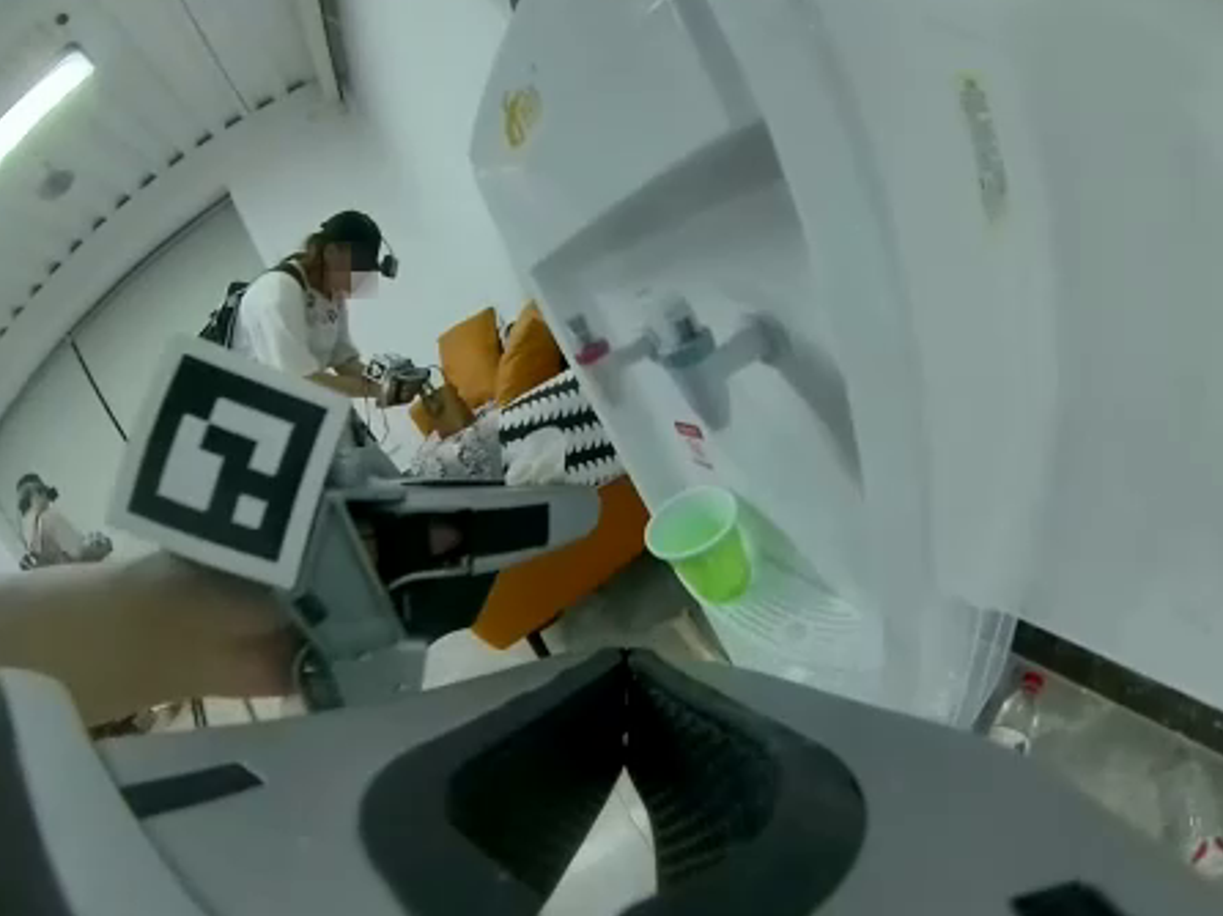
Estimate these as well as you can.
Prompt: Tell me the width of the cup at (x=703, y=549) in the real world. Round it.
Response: 7 centimeters.

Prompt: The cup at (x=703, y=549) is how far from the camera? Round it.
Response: 29 centimeters.

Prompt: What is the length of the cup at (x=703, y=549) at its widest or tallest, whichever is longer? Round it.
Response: 10 centimeters.

